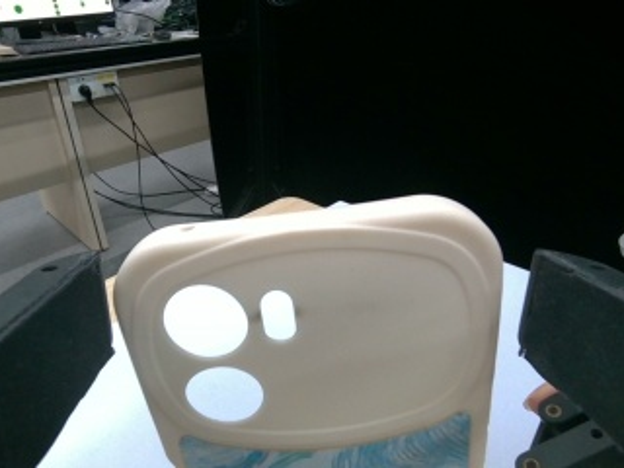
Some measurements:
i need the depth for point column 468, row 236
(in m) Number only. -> 0.075
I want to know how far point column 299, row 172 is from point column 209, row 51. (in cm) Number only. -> 47.7
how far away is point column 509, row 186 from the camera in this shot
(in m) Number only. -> 1.001
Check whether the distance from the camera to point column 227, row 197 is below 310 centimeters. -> yes
